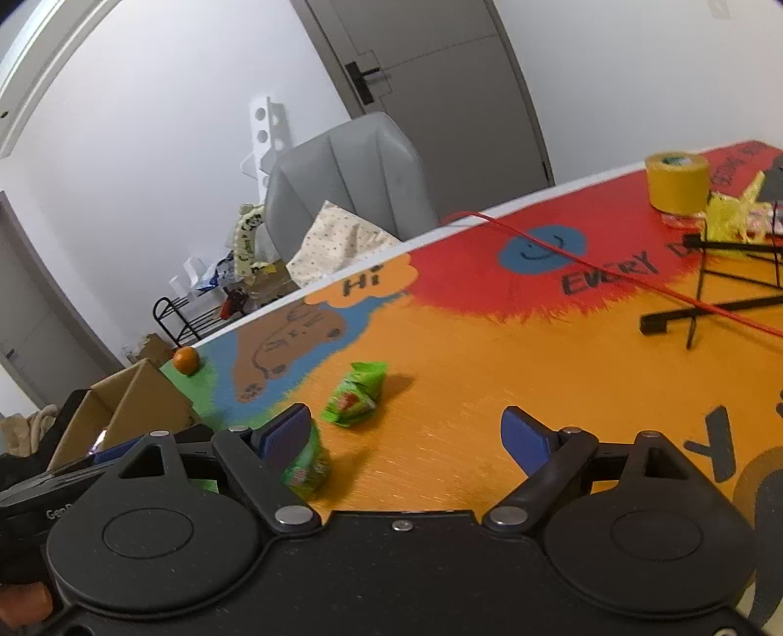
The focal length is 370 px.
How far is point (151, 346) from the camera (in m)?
2.16
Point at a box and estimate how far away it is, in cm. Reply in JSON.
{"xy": [137, 400], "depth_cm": 27.9}
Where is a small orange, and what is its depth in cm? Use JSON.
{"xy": [186, 358], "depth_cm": 46.8}
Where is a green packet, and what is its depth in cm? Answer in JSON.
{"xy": [355, 398], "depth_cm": 27.0}
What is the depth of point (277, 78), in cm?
142.9
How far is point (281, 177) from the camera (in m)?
0.95
